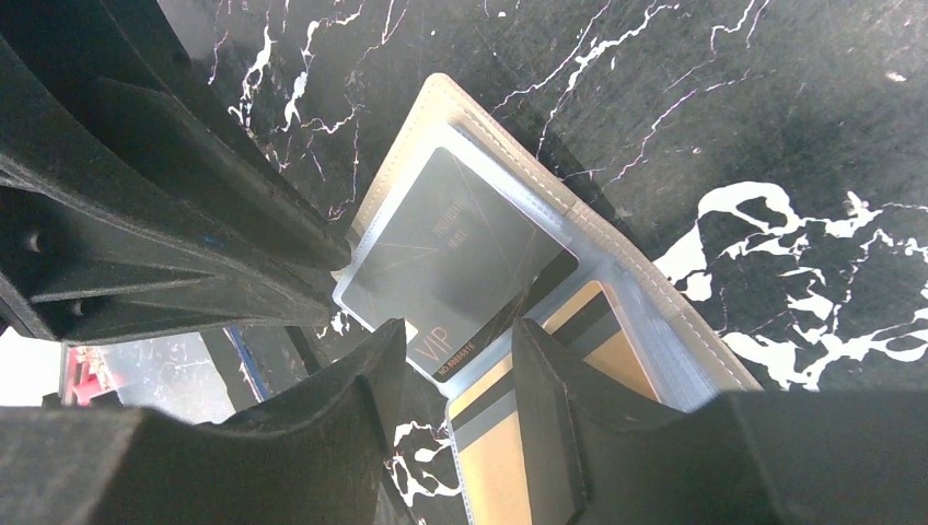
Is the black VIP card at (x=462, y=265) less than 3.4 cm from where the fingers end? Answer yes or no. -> Yes
